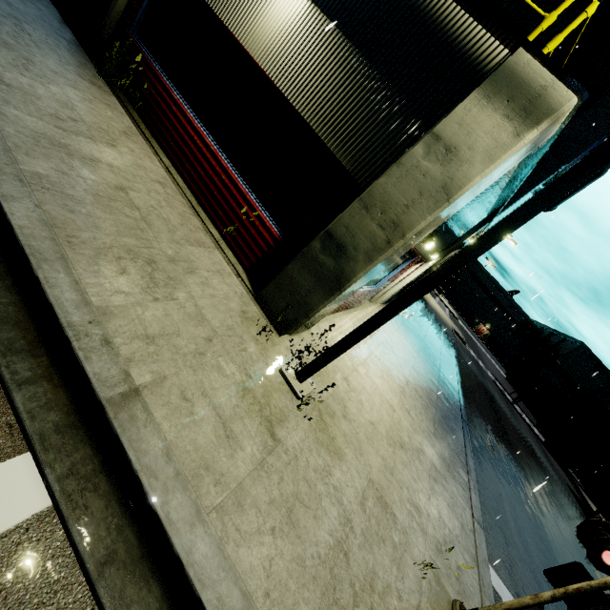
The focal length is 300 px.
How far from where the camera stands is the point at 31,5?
19.8 feet

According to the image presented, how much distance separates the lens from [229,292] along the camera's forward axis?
4.82 metres

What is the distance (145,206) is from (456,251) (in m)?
17.0

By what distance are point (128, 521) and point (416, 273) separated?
11520mm

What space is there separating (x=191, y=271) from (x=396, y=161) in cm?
345

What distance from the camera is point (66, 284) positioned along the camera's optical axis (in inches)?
111

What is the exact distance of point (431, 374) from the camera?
11578 millimetres

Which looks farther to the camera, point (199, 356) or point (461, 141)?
point (461, 141)

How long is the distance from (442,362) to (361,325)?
1263cm

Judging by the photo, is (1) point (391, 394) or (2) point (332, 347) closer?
(2) point (332, 347)

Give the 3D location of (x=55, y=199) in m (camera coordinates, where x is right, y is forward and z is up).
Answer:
(-2.78, 3.40, 1.17)

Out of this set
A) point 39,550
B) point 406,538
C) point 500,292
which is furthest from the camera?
point 500,292

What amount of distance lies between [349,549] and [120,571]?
235 centimetres

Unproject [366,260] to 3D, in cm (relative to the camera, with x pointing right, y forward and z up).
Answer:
(94, 466, 68)

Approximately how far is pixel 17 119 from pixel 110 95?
9.95 ft

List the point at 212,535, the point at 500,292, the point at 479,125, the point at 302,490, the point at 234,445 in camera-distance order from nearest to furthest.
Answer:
the point at 212,535
the point at 234,445
the point at 302,490
the point at 479,125
the point at 500,292

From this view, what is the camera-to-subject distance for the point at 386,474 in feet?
16.0

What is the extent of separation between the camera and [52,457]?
2.17 metres

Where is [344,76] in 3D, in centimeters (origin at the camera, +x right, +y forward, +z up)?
(62, 481, 360)

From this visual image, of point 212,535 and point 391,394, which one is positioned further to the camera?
point 391,394

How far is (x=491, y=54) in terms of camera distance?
4.00 meters

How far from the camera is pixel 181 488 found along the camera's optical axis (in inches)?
96.8

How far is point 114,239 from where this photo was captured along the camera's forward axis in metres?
3.68
